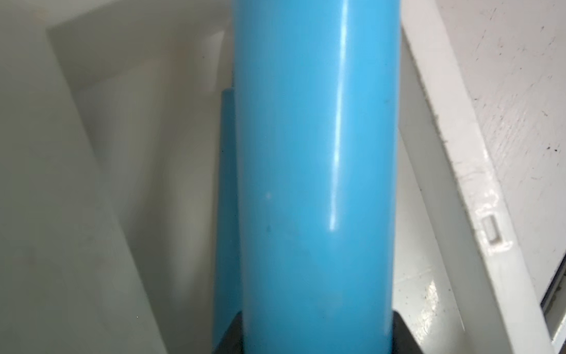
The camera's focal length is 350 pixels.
point (438, 59) depth value (cm) = 11.4
point (511, 70) depth (cm) = 23.4
shallower of point (445, 94) and point (550, 130) = point (445, 94)
lens-to-point (563, 11) distance (cm) = 22.0
point (480, 60) distance to camera (cm) = 23.7
line length point (550, 130) to point (511, 70) (cm) = 5.1
